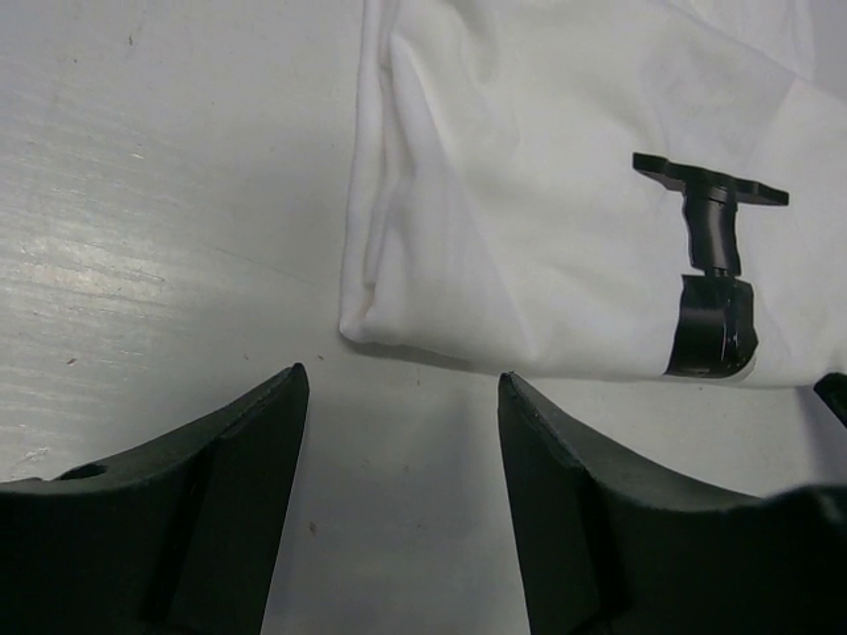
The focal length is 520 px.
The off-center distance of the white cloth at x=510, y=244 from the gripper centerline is 3.4 cm to the right.
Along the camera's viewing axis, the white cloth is 16.7 cm out.
